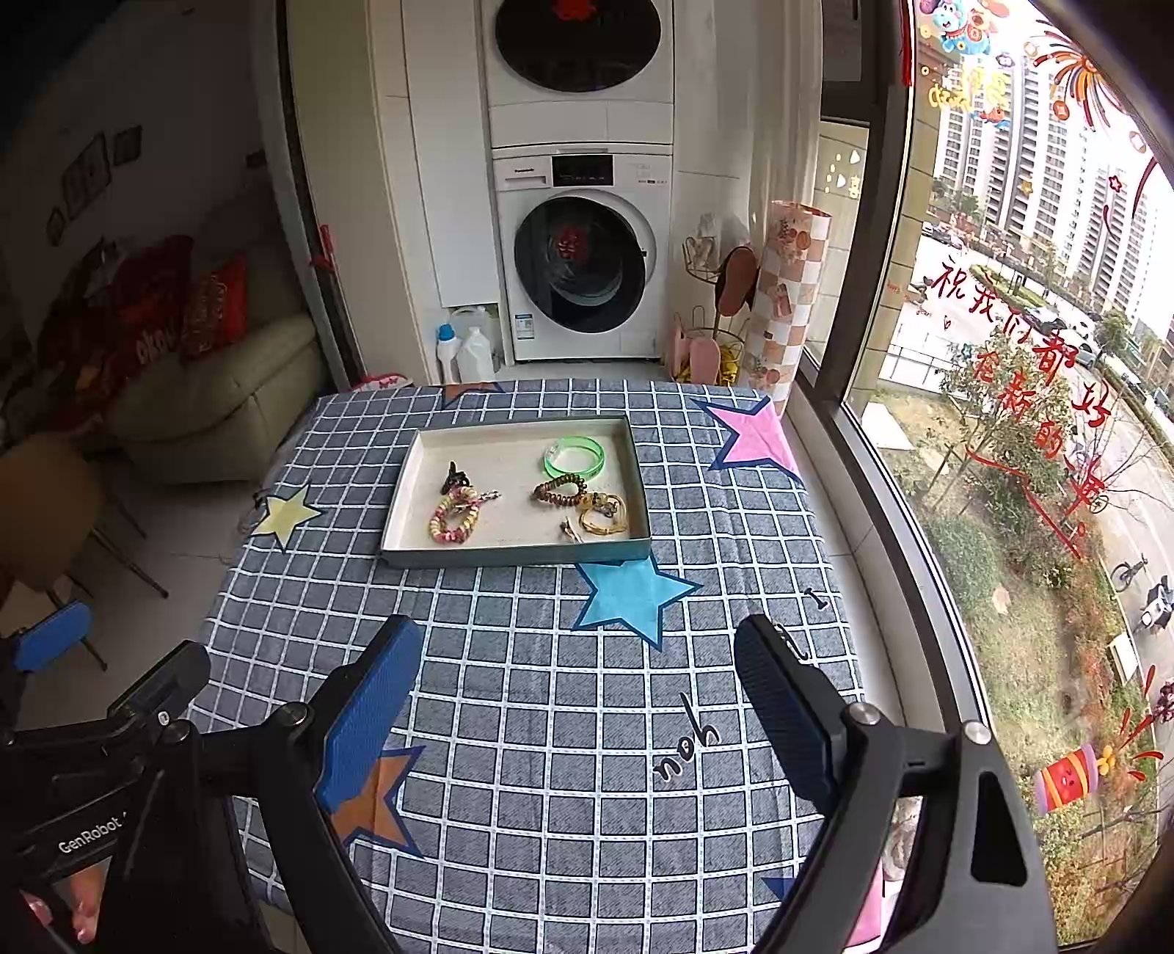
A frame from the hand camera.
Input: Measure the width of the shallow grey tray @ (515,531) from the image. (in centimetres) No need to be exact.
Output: 31 centimeters
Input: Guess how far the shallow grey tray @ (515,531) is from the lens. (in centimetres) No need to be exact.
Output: Roughly 51 centimeters.
